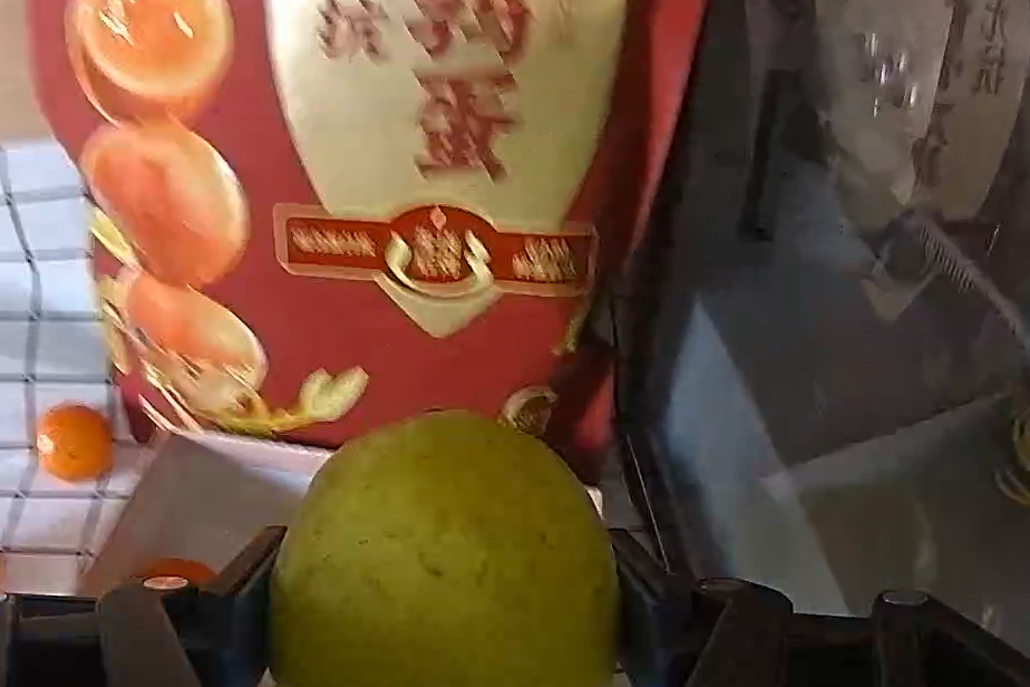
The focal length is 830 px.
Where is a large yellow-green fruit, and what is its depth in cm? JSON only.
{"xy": [445, 596], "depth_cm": 9.9}
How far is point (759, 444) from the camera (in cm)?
28.8
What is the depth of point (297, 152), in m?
0.294
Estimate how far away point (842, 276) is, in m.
0.338
